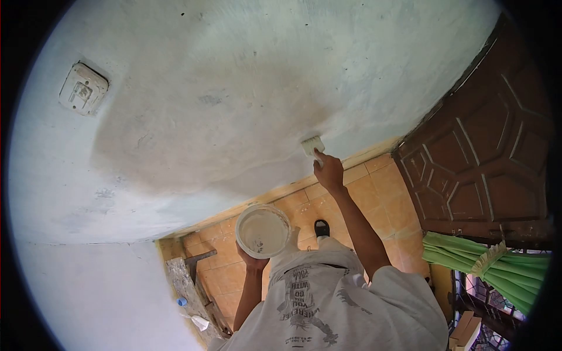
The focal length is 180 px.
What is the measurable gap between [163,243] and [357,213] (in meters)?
1.807

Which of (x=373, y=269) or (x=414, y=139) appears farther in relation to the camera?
(x=414, y=139)

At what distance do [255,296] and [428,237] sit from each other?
1395 mm

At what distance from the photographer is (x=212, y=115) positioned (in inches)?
12.73

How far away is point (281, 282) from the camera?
0.435 m

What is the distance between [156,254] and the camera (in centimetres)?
124.4

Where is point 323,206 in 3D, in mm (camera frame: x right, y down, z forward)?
(325, 206, 1497)

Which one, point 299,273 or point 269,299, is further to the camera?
point 299,273

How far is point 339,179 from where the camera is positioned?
1.653 ft

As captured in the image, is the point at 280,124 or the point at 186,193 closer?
the point at 280,124

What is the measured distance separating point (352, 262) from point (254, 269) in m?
0.314

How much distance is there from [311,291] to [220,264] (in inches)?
60.81

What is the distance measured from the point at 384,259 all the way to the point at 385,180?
1211mm

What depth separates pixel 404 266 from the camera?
1.208m

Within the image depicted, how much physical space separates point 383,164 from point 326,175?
4.035 ft

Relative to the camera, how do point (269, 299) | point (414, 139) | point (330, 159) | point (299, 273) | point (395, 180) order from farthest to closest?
point (395, 180)
point (414, 139)
point (330, 159)
point (299, 273)
point (269, 299)

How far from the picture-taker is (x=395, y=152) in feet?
4.536

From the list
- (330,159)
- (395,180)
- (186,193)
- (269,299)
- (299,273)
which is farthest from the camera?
(395,180)

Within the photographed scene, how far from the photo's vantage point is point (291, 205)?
1550 millimetres

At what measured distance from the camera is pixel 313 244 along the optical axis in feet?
4.717

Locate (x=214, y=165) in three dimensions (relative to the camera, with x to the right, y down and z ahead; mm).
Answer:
(-222, -54, 538)

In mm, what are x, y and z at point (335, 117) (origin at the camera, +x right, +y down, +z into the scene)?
(158, -204, 525)

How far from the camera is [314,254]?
1.926ft
